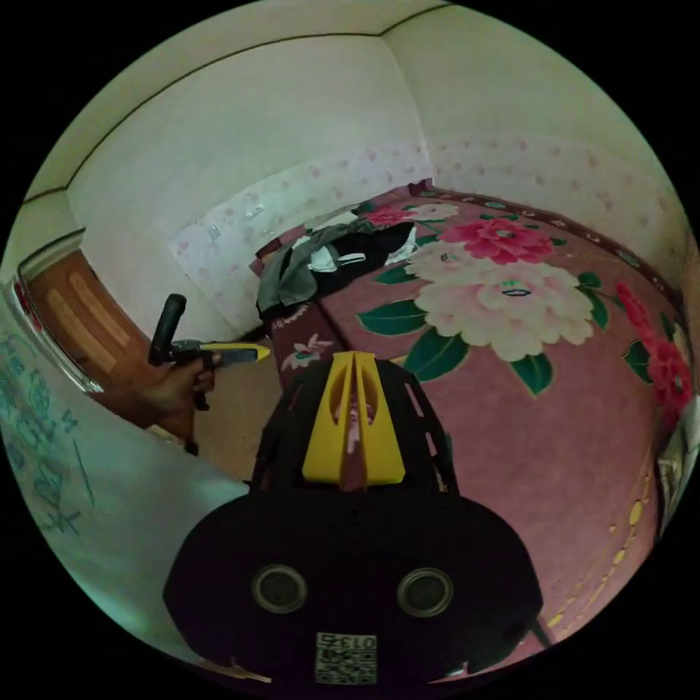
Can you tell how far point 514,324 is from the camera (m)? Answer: approximately 0.429 m
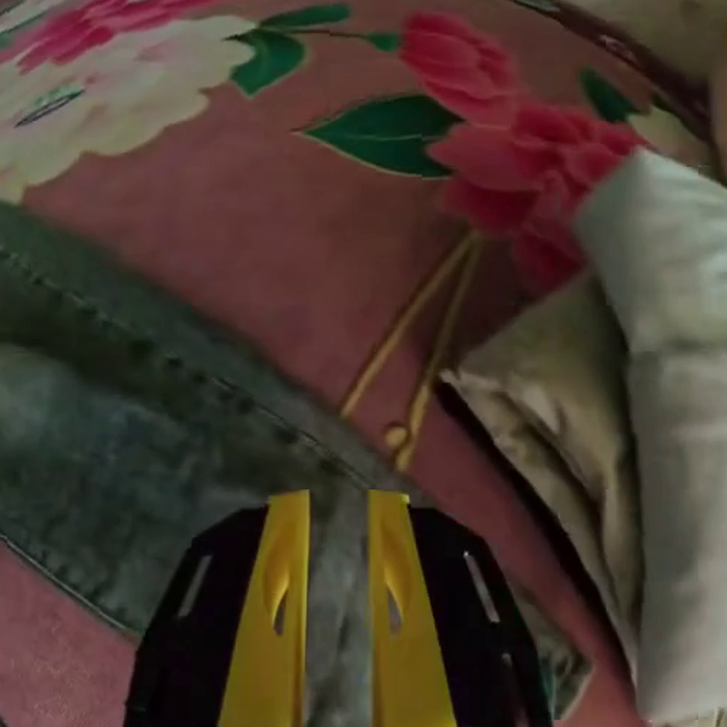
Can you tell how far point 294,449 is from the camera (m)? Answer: approximately 0.284 m
